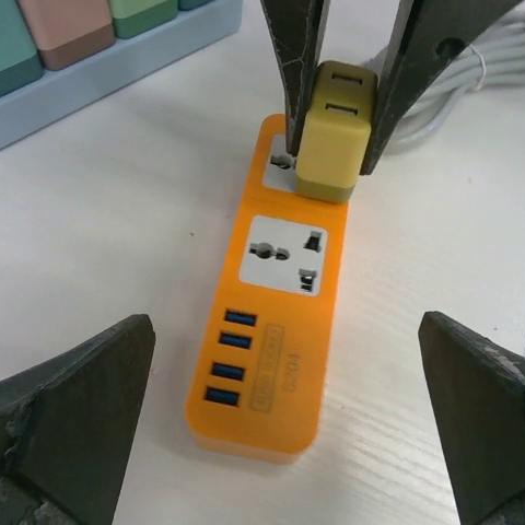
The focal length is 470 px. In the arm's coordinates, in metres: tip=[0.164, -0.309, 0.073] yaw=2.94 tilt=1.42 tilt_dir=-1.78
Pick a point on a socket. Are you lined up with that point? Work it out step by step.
Socket: pixel (257, 382)
Going straight down, the gripper lands at: (279, 357)
Error right in the image ~ -0.007 m
Error up in the image ~ -0.010 m
Image right, in the arm's axes = (cos(yaw), sin(yaw)) = (cos(2.94), sin(2.94)) = (-0.980, 0.200)
Image up, in the arm's axes = (-sin(yaw), cos(yaw)) = (-0.200, -0.980)
Move = error right * image right + error up * image up = -0.007 * (-0.980, 0.200) + (-0.010) * (-0.200, -0.980) = (0.009, 0.008) m
Goal = tip + move = (0.164, -0.309) + (0.009, 0.008) = (0.173, -0.301) m
Length of the move = sqrt(0.009**2 + 0.008**2) = 0.012 m
Lined up (within 0.02 m)? 0.012 < 0.02, so yes
